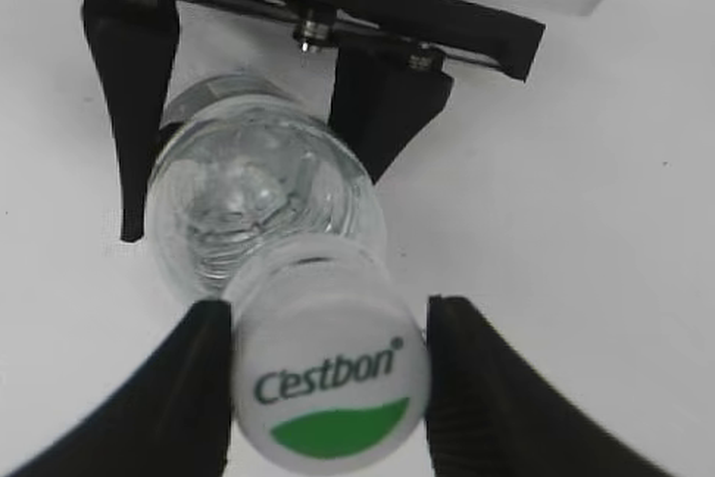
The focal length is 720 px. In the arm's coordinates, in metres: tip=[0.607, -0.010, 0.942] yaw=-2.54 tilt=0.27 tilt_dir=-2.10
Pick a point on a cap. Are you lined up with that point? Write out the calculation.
Cap: at (328, 389)
Spot straight below the gripper: (332, 357)
Offset right in the image ≈ -0.005 m
Offset up in the image ≈ 0.003 m
Image right, in the arm's axes = (cos(yaw), sin(yaw)) = (cos(-2.54), sin(-2.54)) = (-0.824, -0.566)
Image up, in the arm's axes = (-sin(yaw), cos(yaw)) = (0.566, -0.824)
Move = offset right · image right + offset up · image up = -0.005 · (-0.824, -0.566) + 0.003 · (0.566, -0.824) = (0.006, 0.000) m
Target = tip + move = (0.607, -0.010) + (0.006, 0.000) = (0.613, -0.010) m
Distance to move = √(0.006² + 0.000²) = 0.006 m
Lined up (within 0.02 m)? 0.006 < 0.02, so yes
